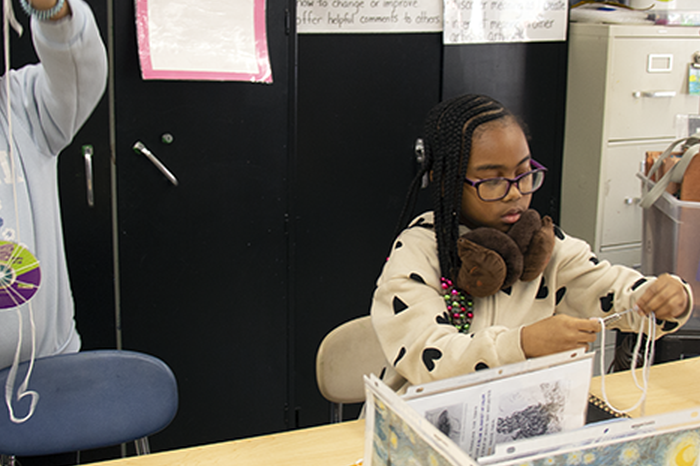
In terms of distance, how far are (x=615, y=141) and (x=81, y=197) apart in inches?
72.7

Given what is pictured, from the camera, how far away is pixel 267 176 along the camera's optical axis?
8.29 feet

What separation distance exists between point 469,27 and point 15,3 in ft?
4.80

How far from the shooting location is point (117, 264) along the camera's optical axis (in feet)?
7.70

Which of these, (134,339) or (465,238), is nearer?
(465,238)

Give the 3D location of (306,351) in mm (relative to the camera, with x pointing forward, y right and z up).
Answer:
(2707, -143, -389)

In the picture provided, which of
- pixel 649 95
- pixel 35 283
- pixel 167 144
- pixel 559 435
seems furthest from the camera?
pixel 649 95

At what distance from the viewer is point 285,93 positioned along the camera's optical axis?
2511mm

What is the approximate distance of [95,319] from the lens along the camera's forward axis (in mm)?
2346

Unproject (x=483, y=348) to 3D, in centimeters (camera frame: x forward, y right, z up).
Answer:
(126, 20, -18)

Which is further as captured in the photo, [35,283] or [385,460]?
[35,283]

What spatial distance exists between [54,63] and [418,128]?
1476mm

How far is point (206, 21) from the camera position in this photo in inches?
92.8

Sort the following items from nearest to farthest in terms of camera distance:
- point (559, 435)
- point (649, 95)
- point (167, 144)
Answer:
1. point (559, 435)
2. point (167, 144)
3. point (649, 95)

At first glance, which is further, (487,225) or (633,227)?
(633,227)

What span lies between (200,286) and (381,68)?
0.92 meters

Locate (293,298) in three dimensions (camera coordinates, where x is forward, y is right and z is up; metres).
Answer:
(2.65, -0.18, -0.21)

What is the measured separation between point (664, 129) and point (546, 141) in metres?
0.44

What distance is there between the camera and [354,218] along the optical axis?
273 centimetres

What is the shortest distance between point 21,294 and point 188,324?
1.11 meters

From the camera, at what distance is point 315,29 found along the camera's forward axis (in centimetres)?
256

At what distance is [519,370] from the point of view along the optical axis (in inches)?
40.8

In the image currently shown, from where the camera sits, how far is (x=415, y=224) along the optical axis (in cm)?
159
